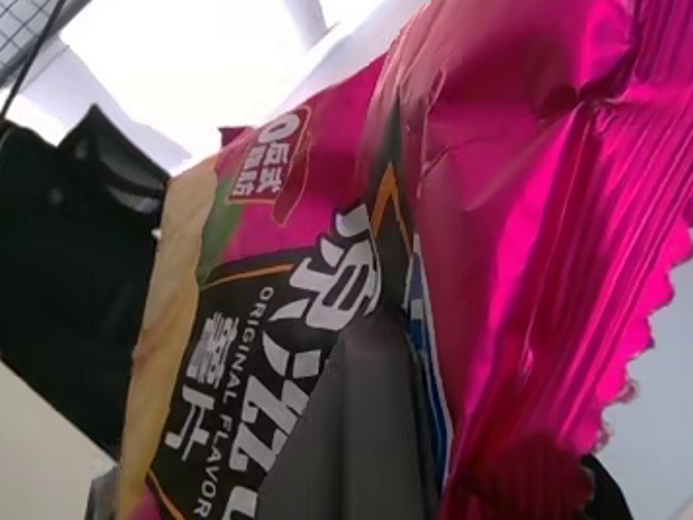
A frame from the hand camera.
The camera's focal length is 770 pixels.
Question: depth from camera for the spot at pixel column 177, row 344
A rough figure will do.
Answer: Estimated at 6 in.

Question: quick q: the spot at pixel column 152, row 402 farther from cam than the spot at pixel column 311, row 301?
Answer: yes

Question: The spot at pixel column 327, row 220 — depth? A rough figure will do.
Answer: Approximately 5 in.

